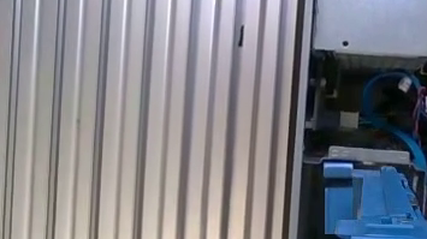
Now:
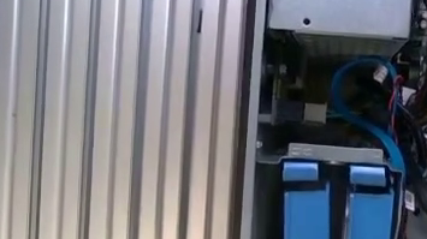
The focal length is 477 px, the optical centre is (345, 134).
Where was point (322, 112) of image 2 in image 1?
[355, 119]
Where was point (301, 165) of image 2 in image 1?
[338, 165]
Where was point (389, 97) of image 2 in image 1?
[413, 106]
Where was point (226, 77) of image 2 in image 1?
[265, 86]
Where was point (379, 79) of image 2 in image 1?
[403, 89]
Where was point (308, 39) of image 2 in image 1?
[344, 56]
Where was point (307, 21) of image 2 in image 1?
[345, 43]
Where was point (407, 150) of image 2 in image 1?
out of view
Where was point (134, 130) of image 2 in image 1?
[182, 133]
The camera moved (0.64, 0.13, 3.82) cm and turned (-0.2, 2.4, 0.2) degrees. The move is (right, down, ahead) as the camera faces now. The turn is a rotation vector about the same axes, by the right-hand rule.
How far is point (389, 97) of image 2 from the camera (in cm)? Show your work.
Same point in image 1: (413, 106)
Lens distortion: small
Corrected for the turn = (413, 106) rotated by (0.2, -2.4, -0.2) degrees = (393, 104)
Parallax in y = 104 - 97 = 7 px, too small to triangulate
Depth by eye ≈ 27.5 cm
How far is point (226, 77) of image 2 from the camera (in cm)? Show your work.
Same point in image 1: (265, 86)
Lens distortion: small
Corrected for the turn = (265, 86) rotated by (0.2, -2.4, -0.2) degrees = (244, 84)
Parallax in x = 244 - 226 = 18 px
Pixels from centre = 244 - 345 = -101 px
Depth = (focal length × move right - pixels from centre × move ahead) / parallax = (477 × 0.64 - (-101) × 3.82) / 18 = (305.28 - (-385.82)) / 18 = 691.1 / 18 = 38.4 cm
